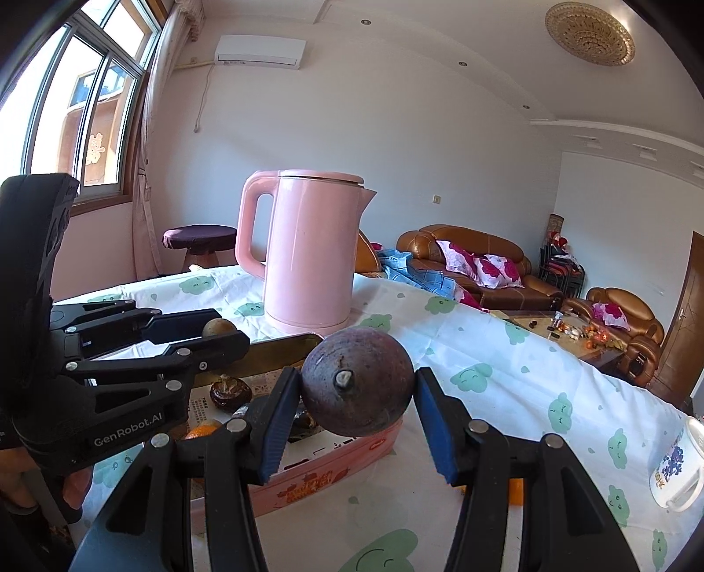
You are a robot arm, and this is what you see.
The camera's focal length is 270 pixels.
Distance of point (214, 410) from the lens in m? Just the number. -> 0.22
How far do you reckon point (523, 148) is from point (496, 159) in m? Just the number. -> 0.68
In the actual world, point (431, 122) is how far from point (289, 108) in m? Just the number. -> 1.50
